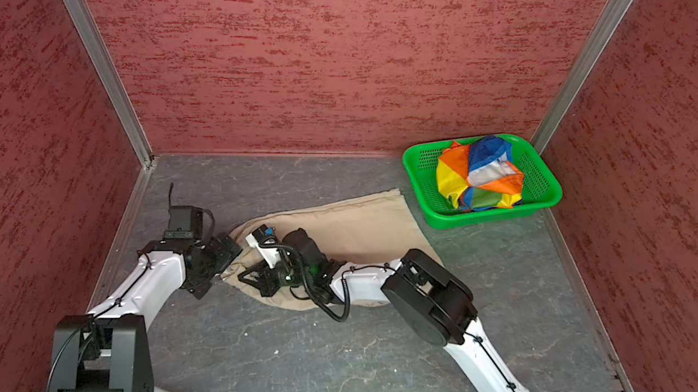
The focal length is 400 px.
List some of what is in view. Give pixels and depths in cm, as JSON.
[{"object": "green plastic basket", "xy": [492, 179], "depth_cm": 98.2}, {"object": "multicolour shorts", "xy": [482, 174], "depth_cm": 101.5}]
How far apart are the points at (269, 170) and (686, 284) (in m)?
0.980
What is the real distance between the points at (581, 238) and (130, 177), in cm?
126.6
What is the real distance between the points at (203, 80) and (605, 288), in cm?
112.3
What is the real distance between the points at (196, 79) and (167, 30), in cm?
14.1
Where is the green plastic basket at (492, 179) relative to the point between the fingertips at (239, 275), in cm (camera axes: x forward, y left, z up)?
4.3, -60.8, 22.4
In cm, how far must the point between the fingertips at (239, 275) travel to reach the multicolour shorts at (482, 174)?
64.9
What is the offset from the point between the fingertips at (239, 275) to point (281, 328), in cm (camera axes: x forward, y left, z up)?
-4.2, -10.1, -11.1
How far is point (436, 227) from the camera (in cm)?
106.2
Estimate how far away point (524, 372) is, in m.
0.843
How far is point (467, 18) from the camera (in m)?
0.933
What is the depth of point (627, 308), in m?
0.886
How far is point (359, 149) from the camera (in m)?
1.263
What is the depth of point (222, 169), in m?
1.209
